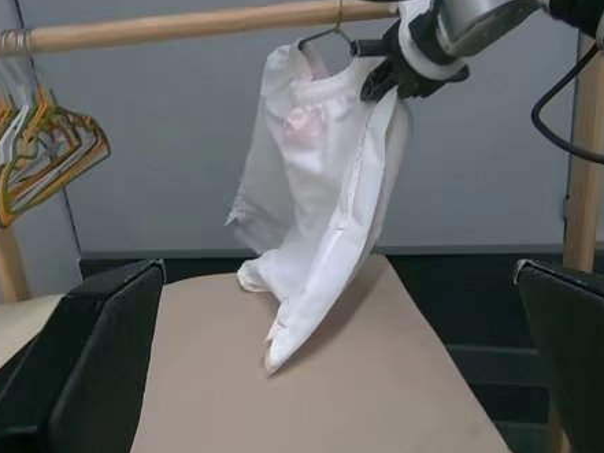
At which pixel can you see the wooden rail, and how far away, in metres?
(195,22), 0.622 metres

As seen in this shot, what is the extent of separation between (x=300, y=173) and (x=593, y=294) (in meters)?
0.529

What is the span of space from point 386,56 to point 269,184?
24.2cm

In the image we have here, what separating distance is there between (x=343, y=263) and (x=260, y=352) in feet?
0.384

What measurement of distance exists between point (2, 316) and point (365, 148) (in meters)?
0.479

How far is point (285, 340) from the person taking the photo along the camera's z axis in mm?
477

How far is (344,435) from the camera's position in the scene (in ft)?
1.275

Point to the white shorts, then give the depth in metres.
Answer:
(317, 193), 0.602 metres

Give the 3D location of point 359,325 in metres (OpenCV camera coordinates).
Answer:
(0.058, 0.100, 0.541)

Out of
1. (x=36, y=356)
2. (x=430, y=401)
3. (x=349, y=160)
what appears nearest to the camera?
(x=36, y=356)

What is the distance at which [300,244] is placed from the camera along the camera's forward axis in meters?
0.624

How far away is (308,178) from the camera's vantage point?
0.600 meters

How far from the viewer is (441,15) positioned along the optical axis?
0.442 metres

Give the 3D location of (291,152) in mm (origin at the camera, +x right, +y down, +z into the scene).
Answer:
(-12, -81, 605)

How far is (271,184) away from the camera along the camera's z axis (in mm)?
692

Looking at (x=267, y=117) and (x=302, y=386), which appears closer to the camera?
(x=302, y=386)

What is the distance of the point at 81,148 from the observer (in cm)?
75.1

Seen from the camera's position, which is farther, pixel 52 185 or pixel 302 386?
pixel 52 185

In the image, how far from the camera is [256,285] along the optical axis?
65.0 cm
